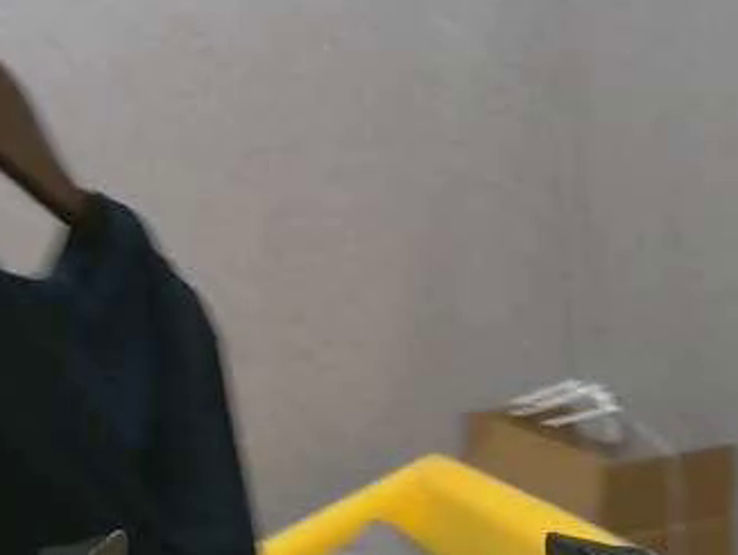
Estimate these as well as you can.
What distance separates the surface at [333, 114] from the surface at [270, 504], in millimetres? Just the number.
906
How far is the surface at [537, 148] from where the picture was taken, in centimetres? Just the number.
149.7
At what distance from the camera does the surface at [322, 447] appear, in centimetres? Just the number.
208.6
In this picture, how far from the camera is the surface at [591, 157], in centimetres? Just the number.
155.1
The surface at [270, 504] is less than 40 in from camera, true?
nope
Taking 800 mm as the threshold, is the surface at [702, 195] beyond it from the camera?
yep
